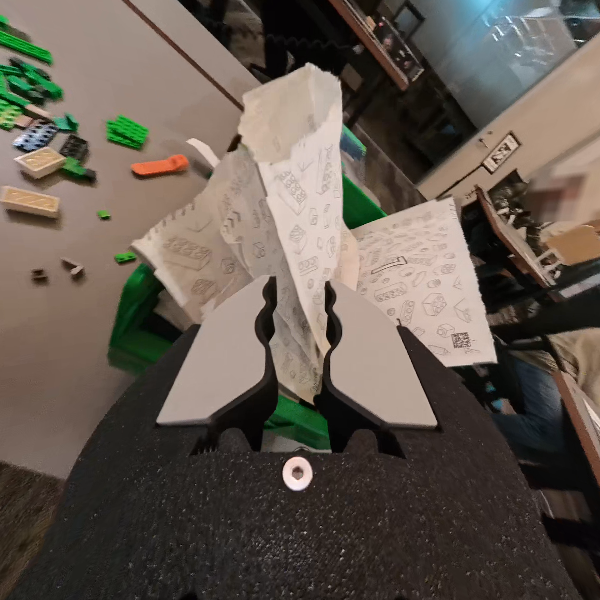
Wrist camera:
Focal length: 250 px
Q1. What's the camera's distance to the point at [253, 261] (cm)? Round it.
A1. 15 cm

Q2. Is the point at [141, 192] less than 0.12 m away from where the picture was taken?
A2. nope

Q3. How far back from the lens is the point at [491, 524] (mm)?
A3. 45 mm

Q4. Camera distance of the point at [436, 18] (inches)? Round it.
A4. 101 in

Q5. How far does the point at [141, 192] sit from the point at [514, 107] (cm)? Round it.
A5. 420 cm

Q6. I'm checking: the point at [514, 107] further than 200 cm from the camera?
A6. yep

